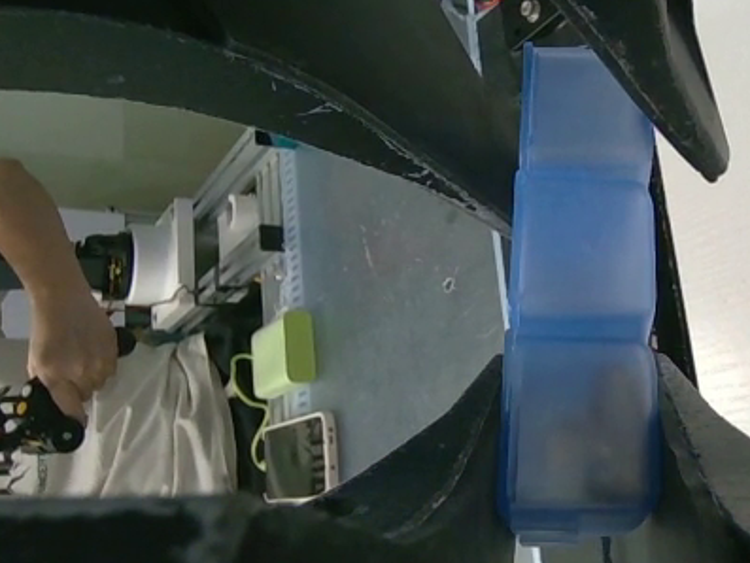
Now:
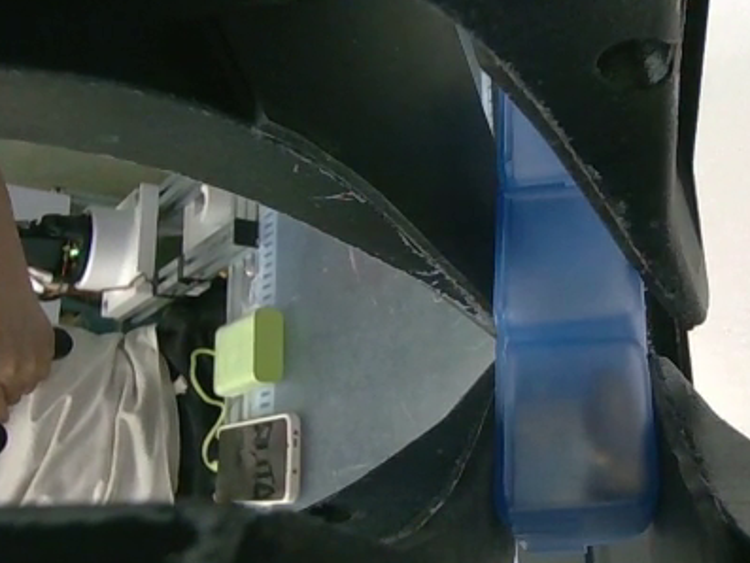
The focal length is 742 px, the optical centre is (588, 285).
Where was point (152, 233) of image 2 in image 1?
[189, 245]
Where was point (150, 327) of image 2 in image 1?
[198, 336]
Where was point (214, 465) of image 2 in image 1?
[262, 465]
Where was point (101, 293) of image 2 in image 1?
[149, 307]
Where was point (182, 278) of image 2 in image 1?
[219, 287]
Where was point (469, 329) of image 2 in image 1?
[479, 318]
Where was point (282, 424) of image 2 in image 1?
[318, 422]
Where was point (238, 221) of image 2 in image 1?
[264, 227]
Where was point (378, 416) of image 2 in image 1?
[403, 409]
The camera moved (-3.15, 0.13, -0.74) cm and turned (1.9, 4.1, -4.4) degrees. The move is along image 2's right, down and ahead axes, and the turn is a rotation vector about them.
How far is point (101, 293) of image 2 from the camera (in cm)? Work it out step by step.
Match in image 1: (149, 307)
Lens distortion: too large to triangulate
Depth ≈ 100.7 cm
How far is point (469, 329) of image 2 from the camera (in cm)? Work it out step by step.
Match in image 1: (479, 318)
Lens distortion: small
Corrected for the turn = (479, 318) rotated by (-1.9, -4.1, 4.4) degrees = (421, 333)
Disparity in x = 421 - 469 = -48 px
Pixels from centre = 421 - 588 = -167 px
Depth = (focal length * move right - pixels from centre * move ahead) / disparity = (742 * (-3.15) - (-167) * (-0.74)) / (-48) = (-2337.3 - 123.58) / (-48) = -2460.88 / (-48) = 51.3 cm
